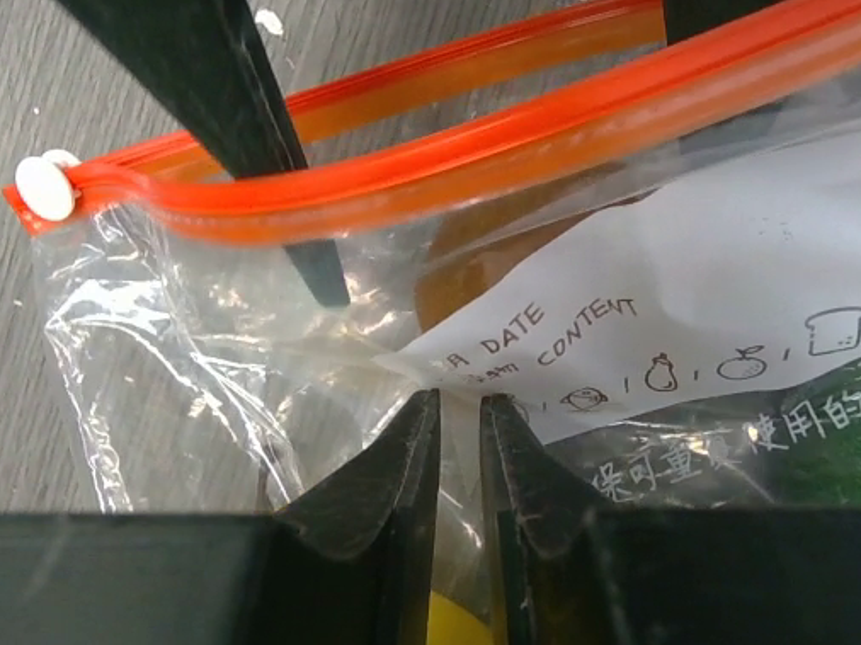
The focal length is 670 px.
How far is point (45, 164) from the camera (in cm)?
16.1
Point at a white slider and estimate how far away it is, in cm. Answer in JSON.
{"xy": [46, 184], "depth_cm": 16.1}
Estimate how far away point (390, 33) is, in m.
0.181
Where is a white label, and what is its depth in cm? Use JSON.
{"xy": [696, 337], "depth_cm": 11.9}
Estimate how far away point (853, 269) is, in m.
0.110
